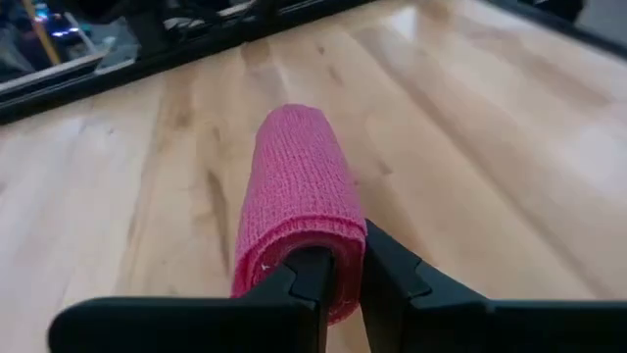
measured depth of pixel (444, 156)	20 cm
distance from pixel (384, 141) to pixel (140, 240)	18 cm
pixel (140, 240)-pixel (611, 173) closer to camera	pixel (611, 173)
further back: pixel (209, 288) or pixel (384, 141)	pixel (384, 141)
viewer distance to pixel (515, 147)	19 cm
